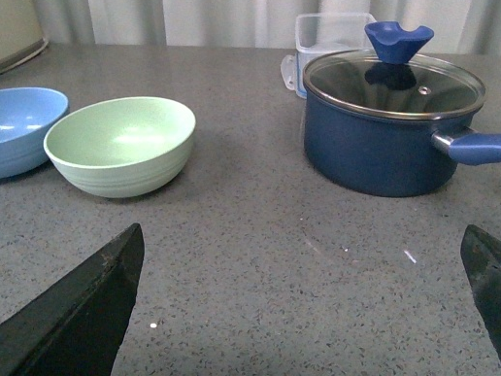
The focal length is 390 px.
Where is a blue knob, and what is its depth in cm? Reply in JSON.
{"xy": [395, 45], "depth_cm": 34.4}
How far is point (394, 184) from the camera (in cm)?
35.3
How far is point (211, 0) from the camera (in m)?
0.752
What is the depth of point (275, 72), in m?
0.652
